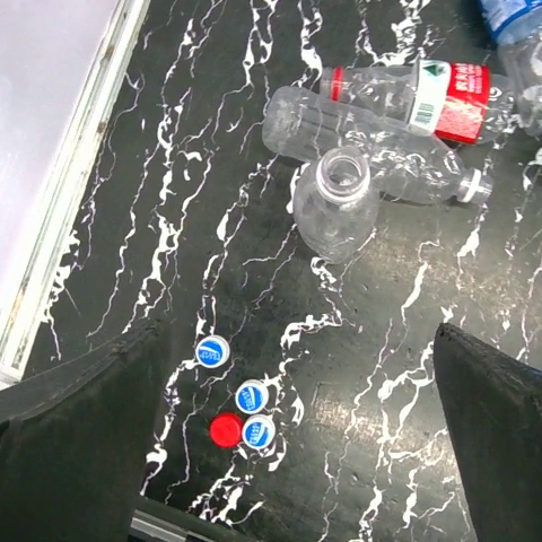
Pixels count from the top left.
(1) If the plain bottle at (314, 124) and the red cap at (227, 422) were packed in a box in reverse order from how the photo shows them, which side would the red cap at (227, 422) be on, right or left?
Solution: Right
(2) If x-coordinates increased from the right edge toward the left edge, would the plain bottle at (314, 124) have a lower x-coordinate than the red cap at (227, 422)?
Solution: Yes
